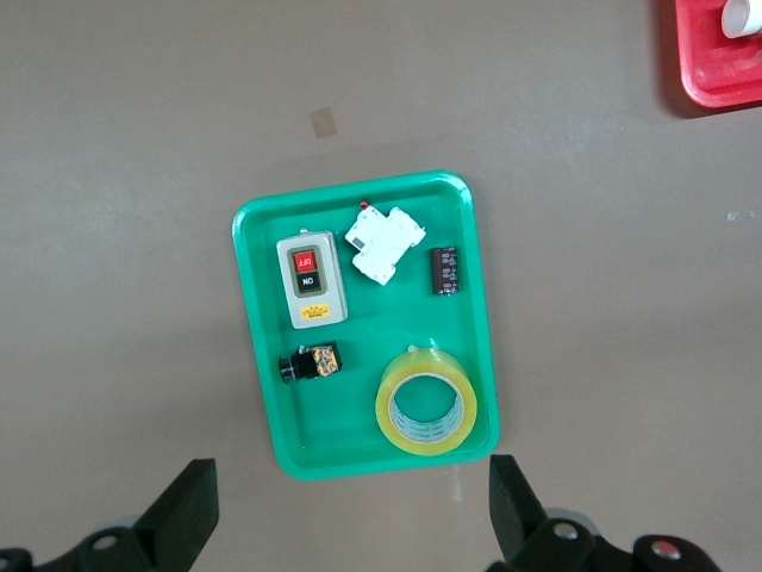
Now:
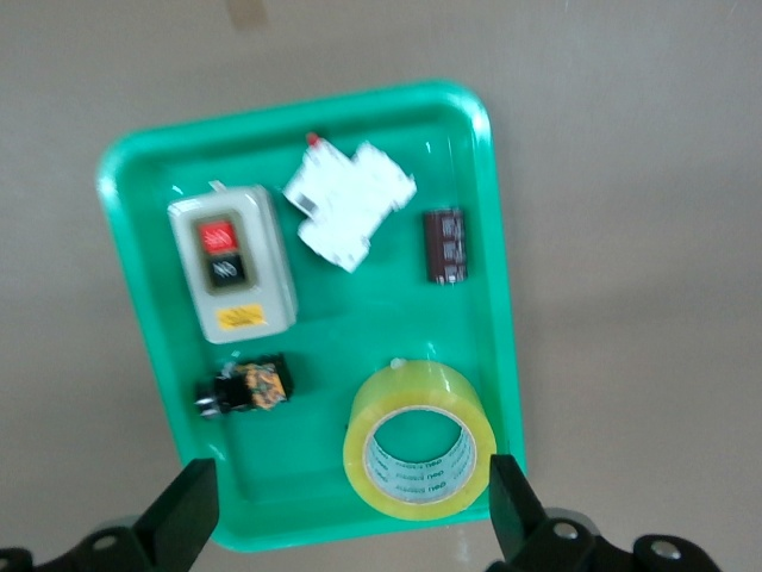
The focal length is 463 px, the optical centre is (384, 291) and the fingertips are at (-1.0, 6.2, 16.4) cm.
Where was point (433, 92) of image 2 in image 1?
[437, 175]
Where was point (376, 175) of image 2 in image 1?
[401, 226]
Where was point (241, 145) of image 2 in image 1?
[319, 207]
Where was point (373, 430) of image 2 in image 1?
[395, 390]
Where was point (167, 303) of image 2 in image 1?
[265, 304]
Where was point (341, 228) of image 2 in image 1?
[378, 257]
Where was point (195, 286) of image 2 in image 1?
[289, 291]
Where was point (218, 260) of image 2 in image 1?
[304, 275]
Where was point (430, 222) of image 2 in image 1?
[434, 255]
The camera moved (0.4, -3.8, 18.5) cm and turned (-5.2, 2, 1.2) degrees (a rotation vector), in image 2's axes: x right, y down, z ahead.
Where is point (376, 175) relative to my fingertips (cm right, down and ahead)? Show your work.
In image 1: (401, 226)
Lens distortion: small
Without the rotation = (401, 226) rotated by (5.2, -2, -1.2) degrees = (383, 182)
Shift in x = 383 - 376 = 7 px, too small to triangulate
Depth ≈ 30.2 cm
Right of the camera = (x - centre x) · depth / focal length = (376 - 384) · 30.2 / 463 = -0.5 cm
Down from the camera = (y - centre y) · depth / focal length = (175 - 291) · 30.2 / 463 = -7.6 cm
Offset = (right, down, depth) - fingertips = (-0.5, -7.6, 30.2) - (-1.0, 6.2, 16.4) = (0.5, -13.8, 13.8) cm
Is that point where the fingertips would close? no
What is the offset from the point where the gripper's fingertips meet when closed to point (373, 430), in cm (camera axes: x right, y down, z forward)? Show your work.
In image 1: (395, 390)
Lens distortion: small
Without the rotation = (395, 390) rotated by (5.2, -2, -1.2) degrees = (380, 347)
Shift in y = 347 - 430 = -83 px
Pixels from centre = 347 - 291 = 56 px
Depth = (focal length · move down - pixels from centre · move ahead) / shift = (463 · (-3.8) - 56 · 18.5) / (-83) = (-1759.4 - 1036) / (-83) = -2795.4 / (-83) = 33.7 cm
Right of the camera = (x - centre x) · depth / focal length = (373 - 384) · 33.7 / 463 = -0.8 cm
Down from the camera = (y - centre y) · depth / focal length = (430 - 291) · 33.7 / 463 = 10.1 cm
Offset = (right, down, depth) - fingertips = (-0.8, 10.1, 33.7) - (-1.0, 6.2, 16.4) = (0.2, 3.9, 17.3) cm
Is that point where the fingertips would close? no
